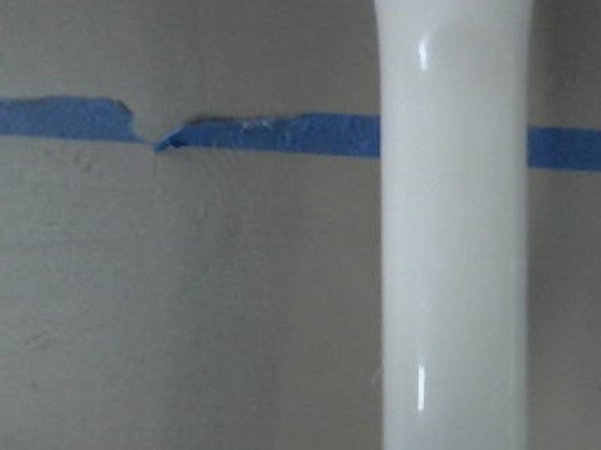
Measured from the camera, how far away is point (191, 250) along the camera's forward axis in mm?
195

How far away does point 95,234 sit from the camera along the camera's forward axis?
19.6 cm

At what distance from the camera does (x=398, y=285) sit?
0.12m

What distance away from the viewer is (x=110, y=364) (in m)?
0.21

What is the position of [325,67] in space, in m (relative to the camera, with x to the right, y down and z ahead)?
(0.006, -0.036, 0.176)

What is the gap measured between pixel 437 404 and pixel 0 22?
129 millimetres

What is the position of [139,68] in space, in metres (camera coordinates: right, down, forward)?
(-0.036, -0.035, 0.181)

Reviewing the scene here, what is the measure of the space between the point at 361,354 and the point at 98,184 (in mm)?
78

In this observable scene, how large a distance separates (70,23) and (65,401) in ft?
0.33

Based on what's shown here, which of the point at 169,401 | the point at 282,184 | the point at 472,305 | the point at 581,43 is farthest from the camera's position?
the point at 169,401

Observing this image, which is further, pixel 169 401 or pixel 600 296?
pixel 169 401

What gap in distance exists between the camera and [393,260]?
12.6 cm

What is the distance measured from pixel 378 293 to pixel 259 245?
32 mm

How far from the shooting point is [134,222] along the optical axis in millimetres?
194

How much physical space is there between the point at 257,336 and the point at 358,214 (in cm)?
4.3

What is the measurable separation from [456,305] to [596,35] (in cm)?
8.3

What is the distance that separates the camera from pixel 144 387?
0.21m

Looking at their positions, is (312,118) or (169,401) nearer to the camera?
(312,118)

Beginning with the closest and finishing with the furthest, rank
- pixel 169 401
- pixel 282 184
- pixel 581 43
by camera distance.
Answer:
pixel 581 43, pixel 282 184, pixel 169 401

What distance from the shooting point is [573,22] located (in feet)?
0.54

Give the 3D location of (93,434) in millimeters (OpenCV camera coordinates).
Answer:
(-57, 58, 217)

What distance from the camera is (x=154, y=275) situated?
19.9 cm

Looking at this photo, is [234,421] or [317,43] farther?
[234,421]
